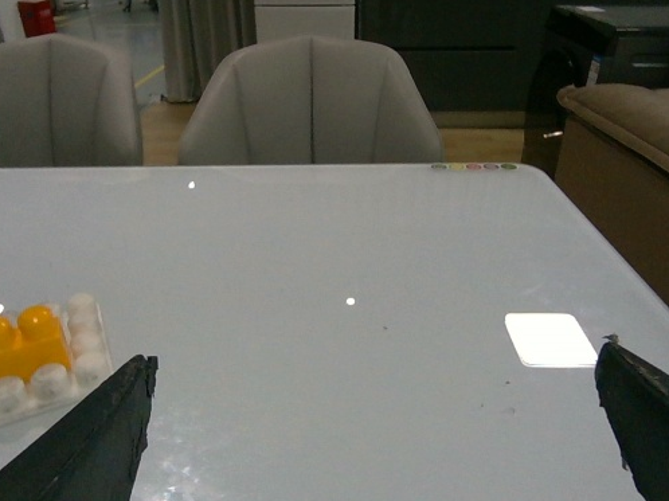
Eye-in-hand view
Given 600mm, is the spot at pixel (93, 341) nearer the camera than that? Return a boolean.
Answer: true
camera to the spot at pixel (167, 296) longer than camera to the spot at pixel (380, 173)? Return a boolean.
Answer: false
Pick the nearer of the spot at pixel (32, 112) and the spot at pixel (411, 474).
Answer: spot at pixel (411, 474)
How far is the spot at pixel (32, 112) to the spot at pixel (411, 474), in mm?
Answer: 1006
What distance is the spot at pixel (348, 159) from the camera at, in mm?
Answer: 983
distance camera the spot at pixel (347, 276)
Measure in mm.
Answer: 609
